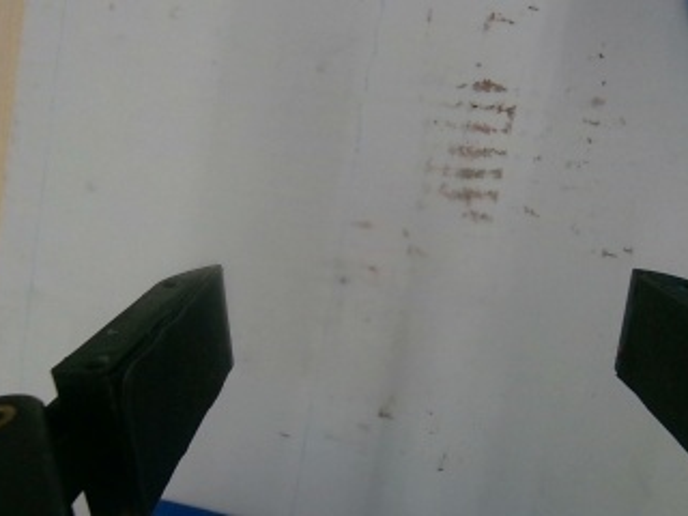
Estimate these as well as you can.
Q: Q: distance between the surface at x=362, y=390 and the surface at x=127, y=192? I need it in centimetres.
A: about 17.2 cm
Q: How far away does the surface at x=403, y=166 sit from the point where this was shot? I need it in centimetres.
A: about 24.3 cm
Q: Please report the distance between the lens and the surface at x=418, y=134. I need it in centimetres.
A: about 24.1 cm
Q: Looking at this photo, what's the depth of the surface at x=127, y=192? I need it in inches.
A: about 10.7 in
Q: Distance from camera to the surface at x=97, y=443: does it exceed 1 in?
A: yes
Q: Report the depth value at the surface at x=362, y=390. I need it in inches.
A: about 10.0 in
